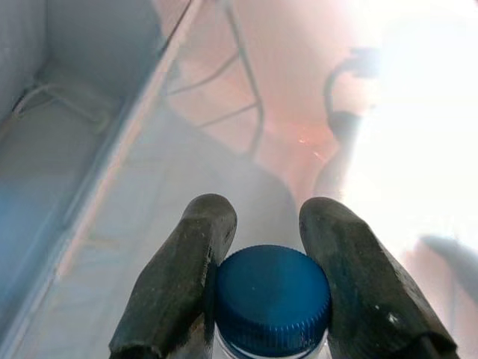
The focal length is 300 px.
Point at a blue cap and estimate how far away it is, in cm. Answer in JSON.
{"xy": [272, 292], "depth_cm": 6.9}
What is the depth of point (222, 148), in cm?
29.6
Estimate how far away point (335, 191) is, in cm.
27.8
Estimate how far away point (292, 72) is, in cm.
27.8
